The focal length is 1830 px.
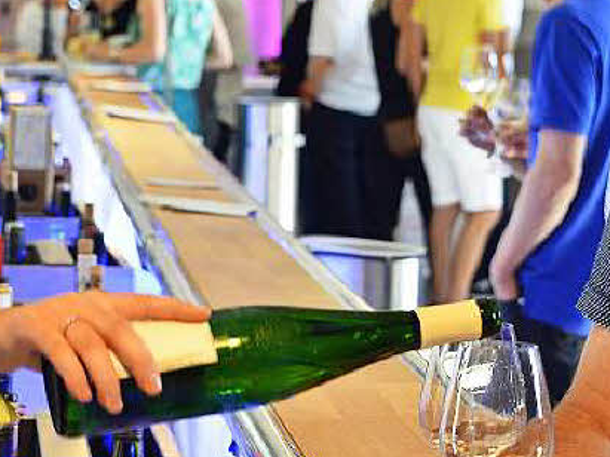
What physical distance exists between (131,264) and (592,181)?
133 cm

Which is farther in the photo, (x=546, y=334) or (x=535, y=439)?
(x=546, y=334)

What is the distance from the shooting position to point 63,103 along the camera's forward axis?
6268mm

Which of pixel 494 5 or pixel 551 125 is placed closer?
pixel 551 125

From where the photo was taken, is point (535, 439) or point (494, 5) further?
point (494, 5)

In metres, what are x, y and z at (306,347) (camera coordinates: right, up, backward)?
(0.00, -0.09, -1.43)

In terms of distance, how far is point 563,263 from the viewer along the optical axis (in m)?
4.33

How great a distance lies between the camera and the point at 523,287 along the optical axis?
451 cm

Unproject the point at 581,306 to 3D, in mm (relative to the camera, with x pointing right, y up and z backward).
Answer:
(270, -76, -1826)

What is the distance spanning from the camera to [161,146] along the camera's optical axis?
4038 mm

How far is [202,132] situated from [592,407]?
7.14 metres

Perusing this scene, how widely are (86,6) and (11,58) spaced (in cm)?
163

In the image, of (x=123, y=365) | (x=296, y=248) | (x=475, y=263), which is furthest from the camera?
(x=475, y=263)

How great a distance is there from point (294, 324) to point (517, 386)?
208 millimetres

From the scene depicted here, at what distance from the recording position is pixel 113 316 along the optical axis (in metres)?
1.18

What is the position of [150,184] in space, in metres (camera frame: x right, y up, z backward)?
(-0.28, 0.08, -3.34)

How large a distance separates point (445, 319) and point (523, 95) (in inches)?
138

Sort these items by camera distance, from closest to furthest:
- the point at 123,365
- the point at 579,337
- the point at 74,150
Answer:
the point at 123,365 < the point at 579,337 < the point at 74,150

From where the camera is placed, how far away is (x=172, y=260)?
251 centimetres

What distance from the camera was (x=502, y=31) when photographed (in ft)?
16.6

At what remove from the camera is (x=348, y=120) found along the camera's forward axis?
827 centimetres

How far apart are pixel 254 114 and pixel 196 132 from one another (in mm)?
1216

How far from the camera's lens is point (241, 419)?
5.69ft
